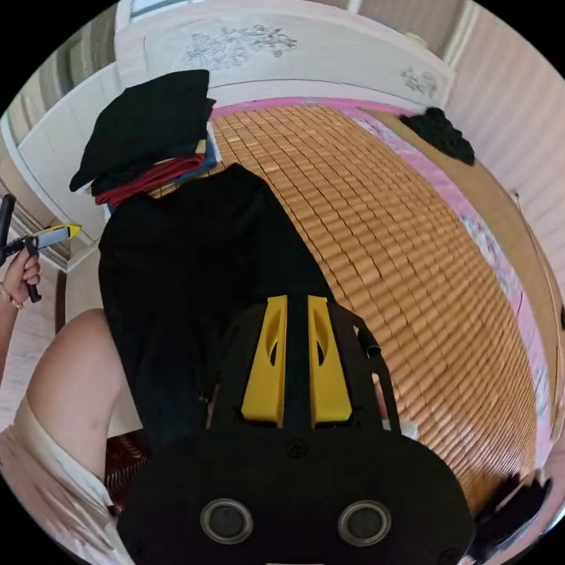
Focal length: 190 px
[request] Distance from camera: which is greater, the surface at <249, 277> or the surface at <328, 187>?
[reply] The farther one is the surface at <328, 187>.
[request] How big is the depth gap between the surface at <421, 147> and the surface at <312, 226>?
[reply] Just about 27.2 centimetres.
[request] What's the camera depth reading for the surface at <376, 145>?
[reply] I'd say 52.1 centimetres.
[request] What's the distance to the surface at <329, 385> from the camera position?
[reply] Around 6.4 centimetres.
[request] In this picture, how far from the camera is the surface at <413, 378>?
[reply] Its depth is about 22.6 centimetres.
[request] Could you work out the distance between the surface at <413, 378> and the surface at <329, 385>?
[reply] They're about 26.5 centimetres apart.
